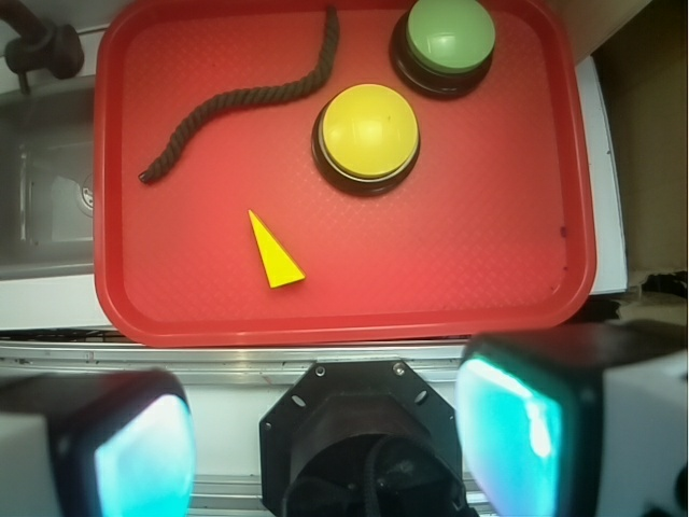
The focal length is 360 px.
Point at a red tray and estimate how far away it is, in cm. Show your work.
Position in the image: (453, 279)
Edges: (95, 173), (588, 173)
Apparent span = 588 - 95 = 493 px
Actual span: about 43.5 cm
Depth = focal length * actual span / apparent span = 360 * 43.5 / 493 = 31.8 cm
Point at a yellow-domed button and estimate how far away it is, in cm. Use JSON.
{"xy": [368, 135], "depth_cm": 27.7}
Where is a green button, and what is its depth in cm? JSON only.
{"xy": [451, 39], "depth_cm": 28.2}
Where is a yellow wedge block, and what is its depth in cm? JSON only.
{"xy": [275, 254], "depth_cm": 29.6}
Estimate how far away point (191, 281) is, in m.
0.303
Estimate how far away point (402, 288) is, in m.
0.306
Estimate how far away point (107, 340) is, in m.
0.306
